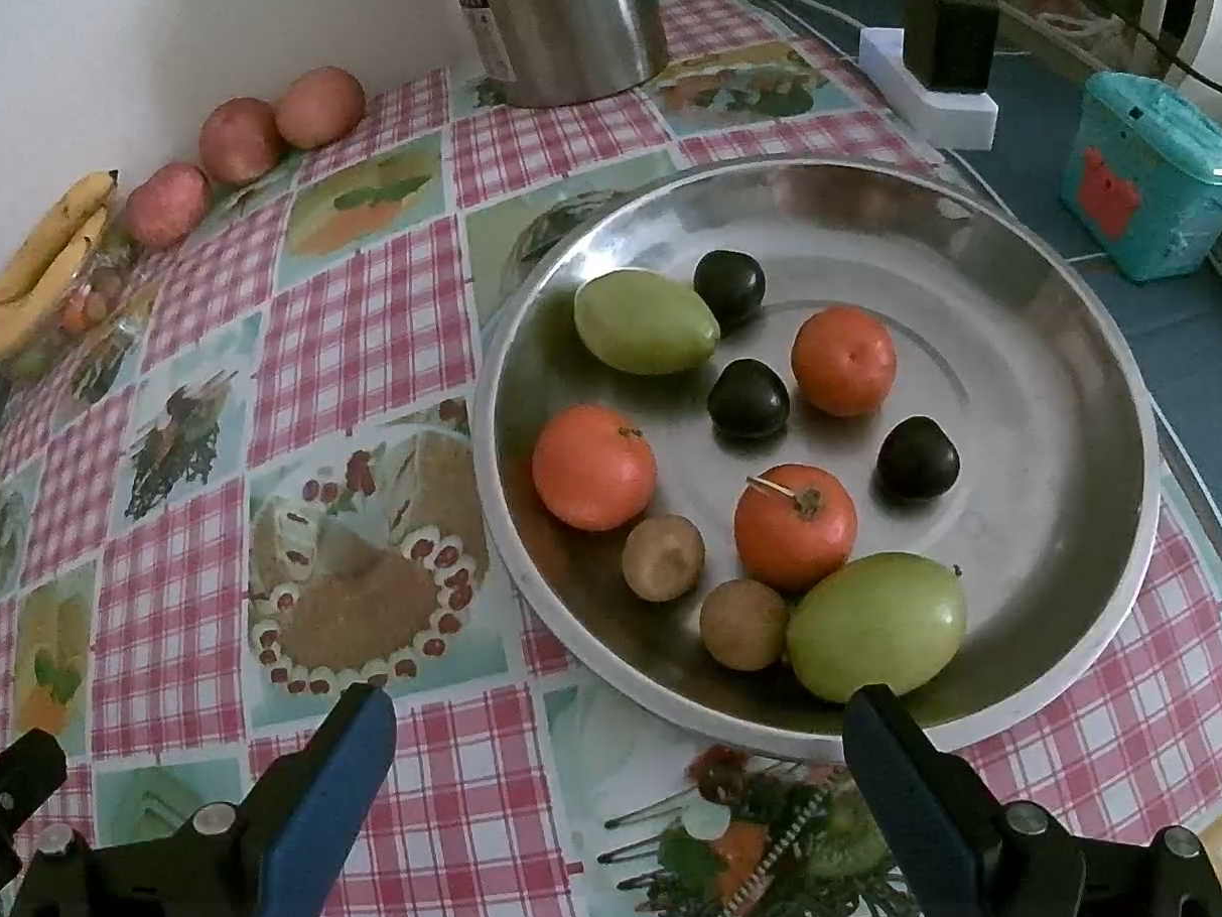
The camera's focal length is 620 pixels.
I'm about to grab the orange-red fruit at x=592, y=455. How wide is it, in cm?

Looks like 3.7 cm.

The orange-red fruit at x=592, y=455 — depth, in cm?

The camera is 18.6 cm from the orange-red fruit at x=592, y=455.

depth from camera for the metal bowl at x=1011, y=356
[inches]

It's roughly 7.9 in from the lens.

